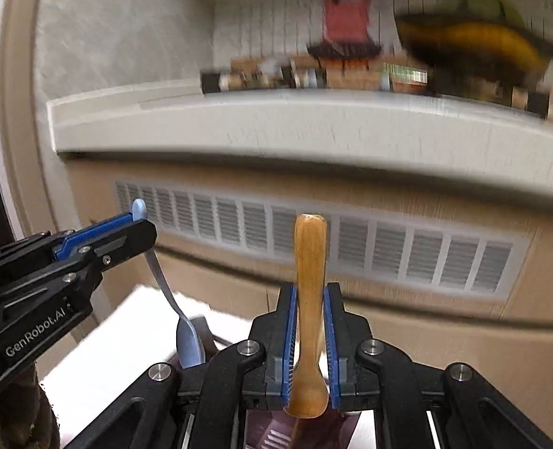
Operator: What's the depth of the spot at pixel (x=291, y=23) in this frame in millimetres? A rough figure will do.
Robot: 707 millimetres
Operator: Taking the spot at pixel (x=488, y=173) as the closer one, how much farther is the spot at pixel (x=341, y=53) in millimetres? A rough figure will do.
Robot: 510 millimetres
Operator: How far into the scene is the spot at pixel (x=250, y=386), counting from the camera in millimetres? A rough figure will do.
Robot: 67 millimetres
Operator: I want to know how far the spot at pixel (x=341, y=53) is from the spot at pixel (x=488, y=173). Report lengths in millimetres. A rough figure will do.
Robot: 670 millimetres
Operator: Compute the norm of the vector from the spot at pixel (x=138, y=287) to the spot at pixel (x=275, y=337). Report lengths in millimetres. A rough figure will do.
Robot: 545 millimetres
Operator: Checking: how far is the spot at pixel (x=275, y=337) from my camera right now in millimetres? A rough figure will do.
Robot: 82 millimetres
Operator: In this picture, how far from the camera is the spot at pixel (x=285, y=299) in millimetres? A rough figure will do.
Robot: 102 millimetres
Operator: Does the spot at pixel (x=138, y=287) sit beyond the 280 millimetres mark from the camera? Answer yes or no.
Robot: yes
